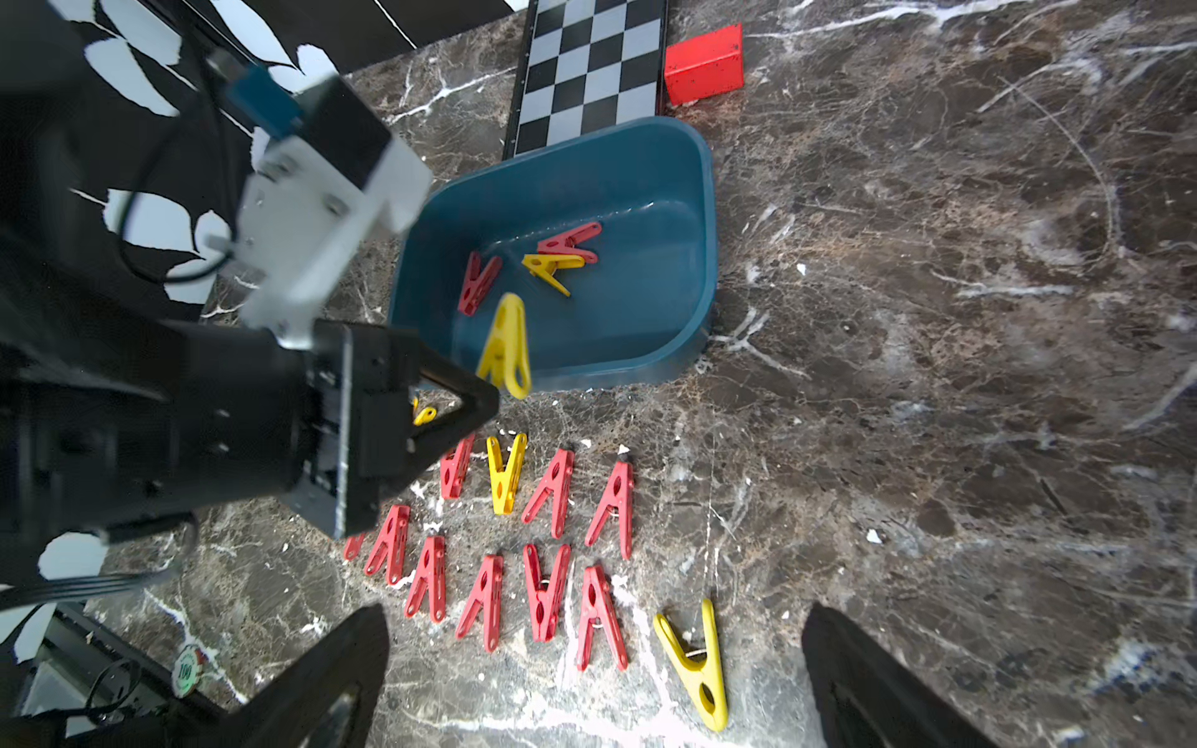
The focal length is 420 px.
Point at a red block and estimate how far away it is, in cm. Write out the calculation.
Position in the image: (704, 64)
Edges: (665, 78), (742, 55)
Apparent size = sqrt((742 - 665)^2 + (78 - 55)^2) = 80 px
Physical size ≈ 5.8 cm
Distance = focal length * physical size / apparent size = 420 * 5.8 / 80 = 30.4 cm
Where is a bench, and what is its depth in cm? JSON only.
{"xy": [907, 389], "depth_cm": 23.9}
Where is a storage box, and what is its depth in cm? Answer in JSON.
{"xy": [641, 311], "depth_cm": 31.4}
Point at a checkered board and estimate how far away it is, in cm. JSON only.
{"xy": [593, 64], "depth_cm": 36.7}
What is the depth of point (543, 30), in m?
0.406
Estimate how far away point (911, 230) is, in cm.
26.0
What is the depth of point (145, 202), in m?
0.574
